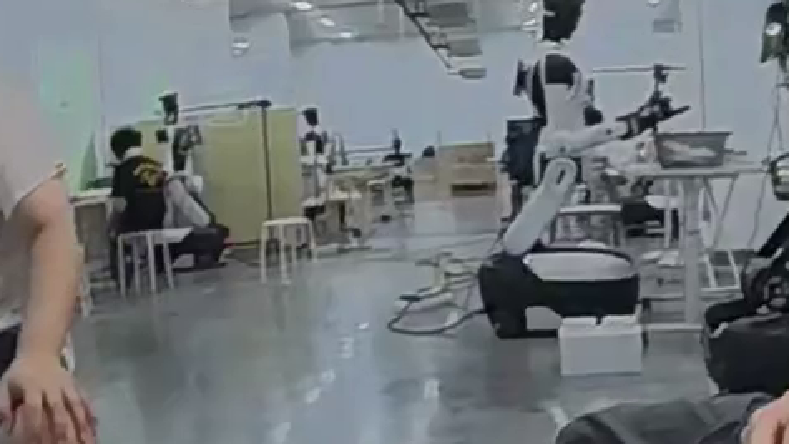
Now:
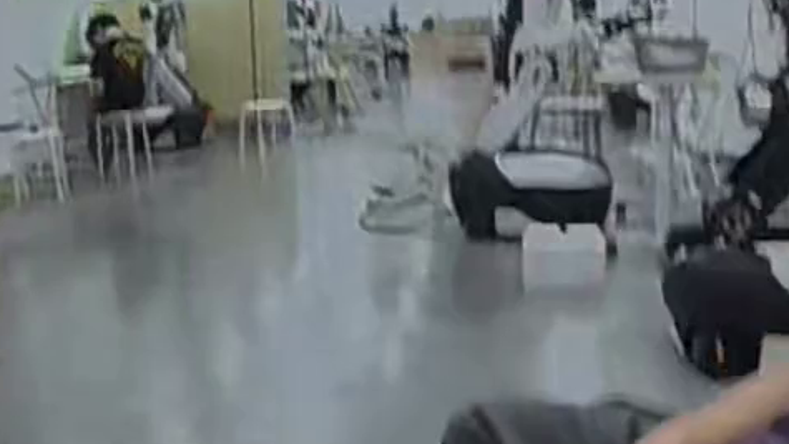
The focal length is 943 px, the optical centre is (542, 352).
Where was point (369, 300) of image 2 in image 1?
[397, 406]
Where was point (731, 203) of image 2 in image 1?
[771, 273]
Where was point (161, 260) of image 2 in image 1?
[184, 373]
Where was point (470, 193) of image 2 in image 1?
[499, 293]
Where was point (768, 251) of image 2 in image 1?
out of view
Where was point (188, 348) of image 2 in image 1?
out of view
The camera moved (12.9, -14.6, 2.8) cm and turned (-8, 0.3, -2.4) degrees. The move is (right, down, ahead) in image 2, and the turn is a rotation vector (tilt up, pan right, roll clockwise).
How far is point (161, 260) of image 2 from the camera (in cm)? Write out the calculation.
Same point in image 1: (184, 373)
Lens distortion: too large to triangulate
Depth by eye ≈ 408.1 cm
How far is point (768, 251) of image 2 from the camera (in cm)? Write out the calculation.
Same point in image 1: out of view, so can't triangulate
Depth by eye ≈ 254.3 cm
